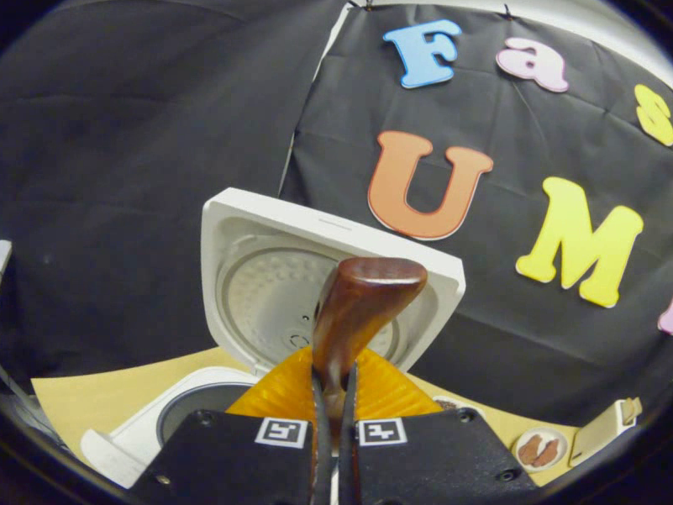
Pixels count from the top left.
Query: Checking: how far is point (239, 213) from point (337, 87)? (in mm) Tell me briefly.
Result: Around 715 mm.
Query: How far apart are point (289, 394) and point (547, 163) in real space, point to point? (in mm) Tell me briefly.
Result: Straight line: 785 mm.
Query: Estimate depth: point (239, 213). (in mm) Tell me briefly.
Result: 188 mm or so.
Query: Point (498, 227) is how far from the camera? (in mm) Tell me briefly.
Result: Estimated at 597 mm.
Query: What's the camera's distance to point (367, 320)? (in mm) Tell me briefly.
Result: 89 mm.
